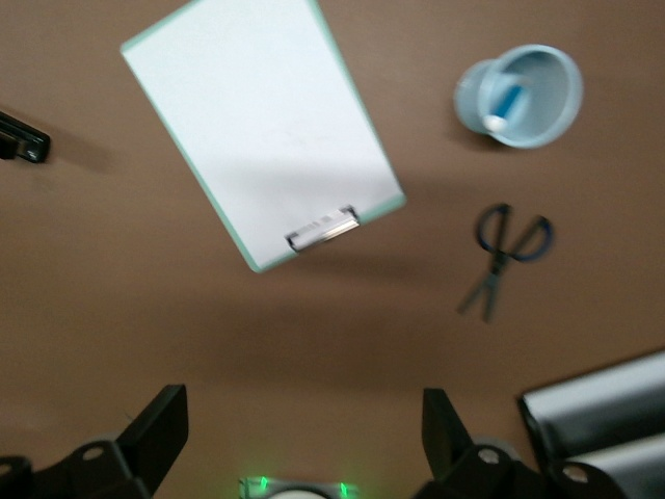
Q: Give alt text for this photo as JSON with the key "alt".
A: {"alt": "Overhead view of a brown surface with a clipboard, scissors and a light blue cup, with dark gripper parts at the bottom edge"}
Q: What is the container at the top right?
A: A light blue cup
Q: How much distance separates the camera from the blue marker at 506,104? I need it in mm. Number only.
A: 450
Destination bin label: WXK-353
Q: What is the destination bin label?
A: WXK-353
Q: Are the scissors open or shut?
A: Slightly open
